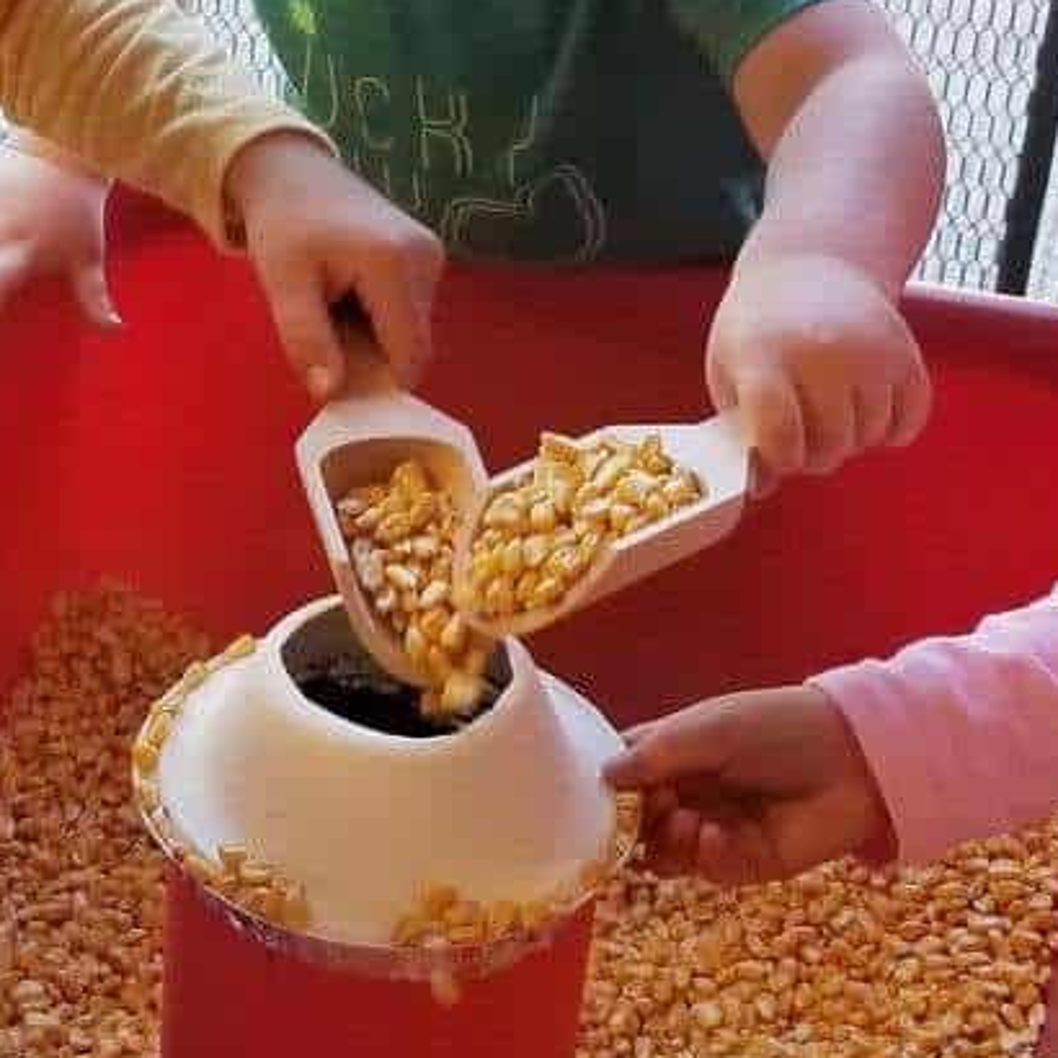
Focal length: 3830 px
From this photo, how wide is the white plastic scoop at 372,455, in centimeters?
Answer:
6 cm
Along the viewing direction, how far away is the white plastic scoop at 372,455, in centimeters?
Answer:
127 cm
